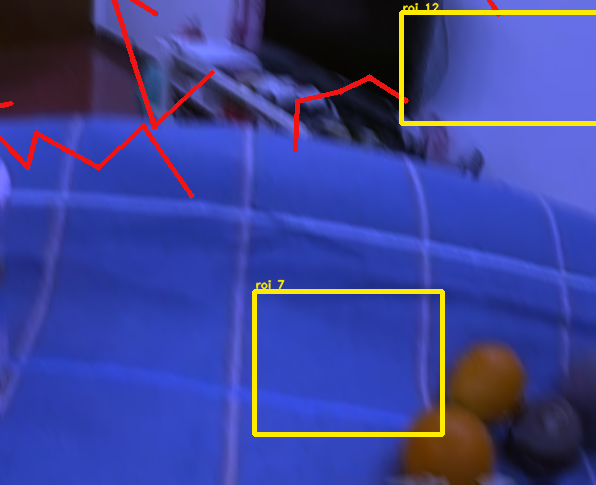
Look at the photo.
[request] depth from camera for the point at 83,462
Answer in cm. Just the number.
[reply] 16.8
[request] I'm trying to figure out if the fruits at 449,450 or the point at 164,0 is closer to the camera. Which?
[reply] fruits at 449,450
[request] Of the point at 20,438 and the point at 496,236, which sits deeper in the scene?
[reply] point at 496,236
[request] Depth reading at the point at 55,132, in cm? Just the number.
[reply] 26.8
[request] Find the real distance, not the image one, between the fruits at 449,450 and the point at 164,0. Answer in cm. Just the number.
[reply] 330.9
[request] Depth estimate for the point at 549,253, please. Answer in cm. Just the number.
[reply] 29.6
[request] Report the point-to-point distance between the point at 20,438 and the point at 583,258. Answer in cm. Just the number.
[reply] 30.7
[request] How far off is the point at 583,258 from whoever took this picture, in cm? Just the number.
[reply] 30.2
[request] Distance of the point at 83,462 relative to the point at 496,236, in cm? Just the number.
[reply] 23.3
